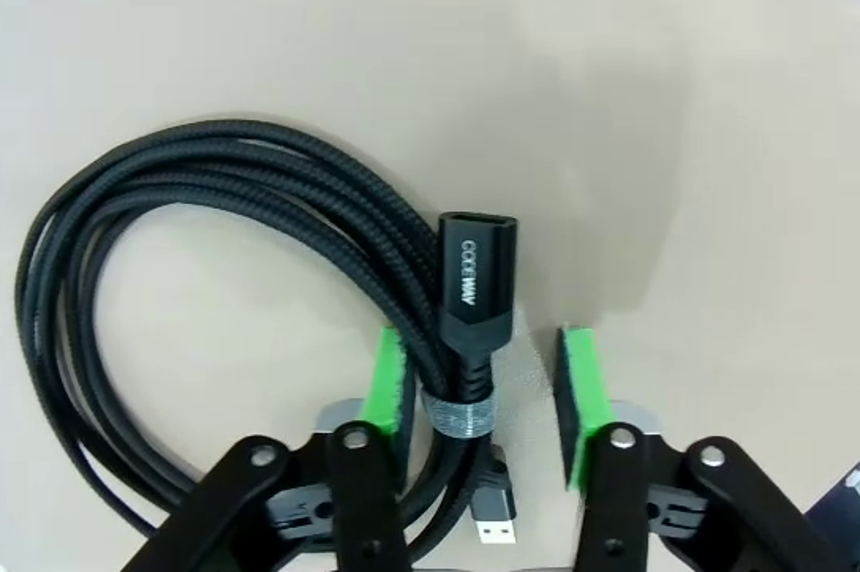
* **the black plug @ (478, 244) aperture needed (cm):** 1.6
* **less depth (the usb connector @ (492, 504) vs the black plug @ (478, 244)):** black plug
